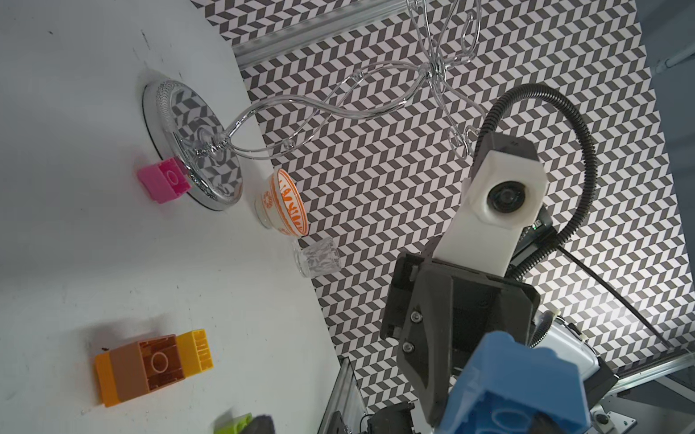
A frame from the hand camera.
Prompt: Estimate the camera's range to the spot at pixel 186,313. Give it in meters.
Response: 0.302 m

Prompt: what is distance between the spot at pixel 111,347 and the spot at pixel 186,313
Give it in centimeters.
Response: 8.0 cm

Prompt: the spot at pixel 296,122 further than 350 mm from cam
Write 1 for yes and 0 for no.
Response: 1

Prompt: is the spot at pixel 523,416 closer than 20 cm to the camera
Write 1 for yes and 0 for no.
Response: 1

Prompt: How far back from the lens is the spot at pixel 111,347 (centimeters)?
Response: 22.4 cm

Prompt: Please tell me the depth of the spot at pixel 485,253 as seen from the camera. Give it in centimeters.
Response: 19.1 cm

